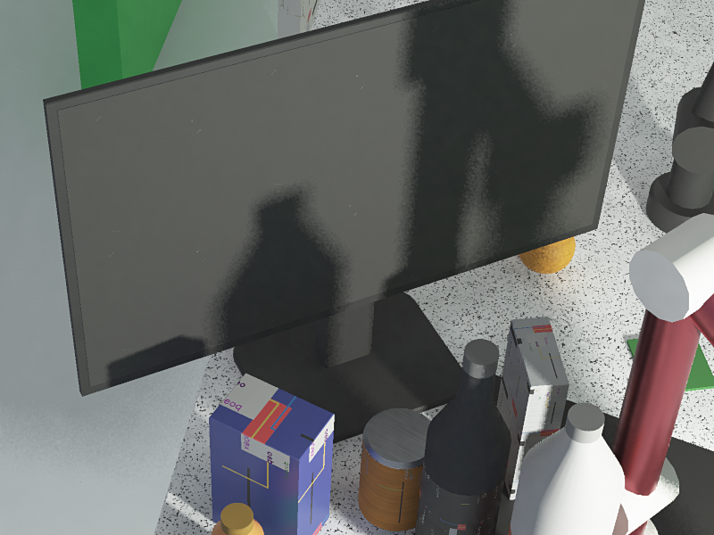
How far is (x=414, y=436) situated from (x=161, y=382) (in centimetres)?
134.7

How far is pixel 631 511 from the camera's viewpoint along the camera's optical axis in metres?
1.443

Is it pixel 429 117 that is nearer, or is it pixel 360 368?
pixel 429 117

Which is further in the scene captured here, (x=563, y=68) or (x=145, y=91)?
(x=563, y=68)

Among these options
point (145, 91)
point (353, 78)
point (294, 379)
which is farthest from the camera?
point (294, 379)

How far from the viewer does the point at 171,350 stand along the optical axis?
1.550 metres

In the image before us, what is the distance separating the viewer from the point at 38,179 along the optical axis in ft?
10.360

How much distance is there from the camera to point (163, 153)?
137.0cm

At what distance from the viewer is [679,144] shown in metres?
1.791

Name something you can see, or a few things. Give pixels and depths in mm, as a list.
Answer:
- bottle [466,454]: 1384 mm
- box [530,390]: 1478 mm

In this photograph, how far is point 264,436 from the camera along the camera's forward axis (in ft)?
4.710

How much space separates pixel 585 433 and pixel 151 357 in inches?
18.70

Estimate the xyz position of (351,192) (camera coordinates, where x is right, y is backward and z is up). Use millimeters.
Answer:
(-6, -1513, 72)

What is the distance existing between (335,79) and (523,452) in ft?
1.371

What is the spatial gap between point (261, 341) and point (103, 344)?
0.262m

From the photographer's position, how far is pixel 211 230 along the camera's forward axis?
1.461m

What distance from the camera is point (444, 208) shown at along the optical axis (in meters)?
1.592

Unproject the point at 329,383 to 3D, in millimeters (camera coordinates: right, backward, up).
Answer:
(-29, -1685, -124)
